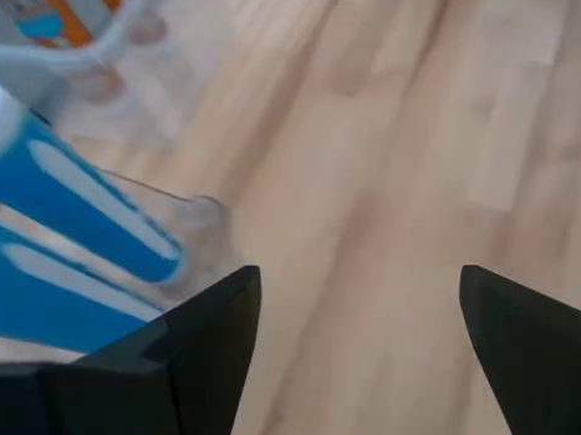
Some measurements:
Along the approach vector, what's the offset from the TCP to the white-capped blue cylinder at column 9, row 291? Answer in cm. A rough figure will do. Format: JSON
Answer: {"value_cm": 6}
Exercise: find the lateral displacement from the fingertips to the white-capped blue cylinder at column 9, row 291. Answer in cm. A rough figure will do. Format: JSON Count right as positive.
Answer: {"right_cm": -15}
